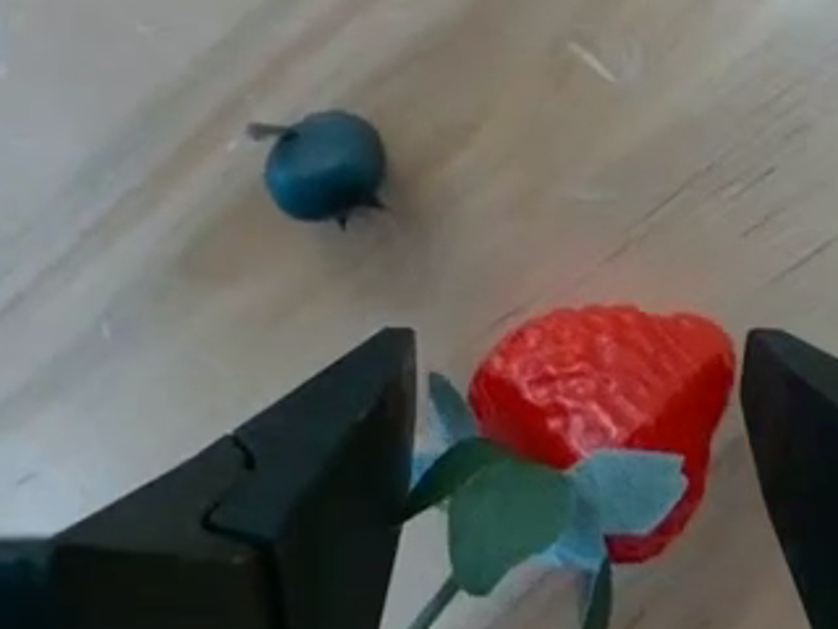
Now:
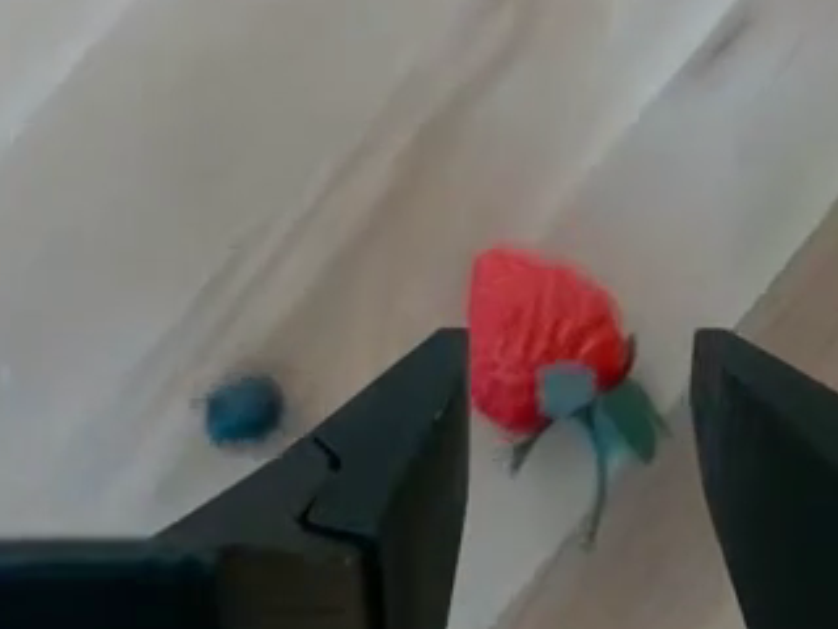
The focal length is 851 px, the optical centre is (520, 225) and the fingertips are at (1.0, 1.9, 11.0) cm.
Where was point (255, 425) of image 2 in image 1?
[344, 190]
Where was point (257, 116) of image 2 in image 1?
out of view
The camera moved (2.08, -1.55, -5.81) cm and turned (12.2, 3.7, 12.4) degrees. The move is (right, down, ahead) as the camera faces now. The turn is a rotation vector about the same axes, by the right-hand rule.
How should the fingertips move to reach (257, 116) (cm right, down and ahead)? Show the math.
In image 1: out of view, so can't triangulate
Estimated depth ~ 17.2 cm
Right of the camera = (x - centre x) * depth / focal length = (257 - 520) * 17.2 / 851 = -5.3 cm
Down from the camera = (y - centre y) * depth / focal length = (116 - 225) * 17.2 / 851 = -2.2 cm
From the fingertips = (right, down, depth) - fingertips = (-5.3, -2.2, 17.2) - (1.0, 1.9, 11.0) = (-6.3, -4.1, 6.2) cm
Is that point where the fingertips would close? no
